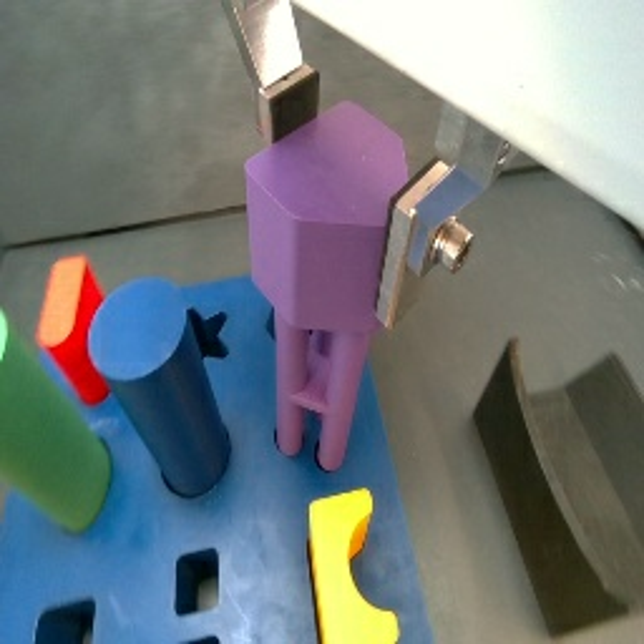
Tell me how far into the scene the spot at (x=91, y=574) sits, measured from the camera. Approximately 0.213 m.
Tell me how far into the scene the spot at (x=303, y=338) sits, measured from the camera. Approximately 0.194 m.
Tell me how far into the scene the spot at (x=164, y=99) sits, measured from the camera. Approximately 0.391 m.
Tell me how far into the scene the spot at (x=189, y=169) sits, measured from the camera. Approximately 0.404 m.
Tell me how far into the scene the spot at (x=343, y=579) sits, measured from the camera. Approximately 0.166 m.
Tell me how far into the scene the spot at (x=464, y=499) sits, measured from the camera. Approximately 0.281 m.
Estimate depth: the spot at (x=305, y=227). Approximately 0.133 m.
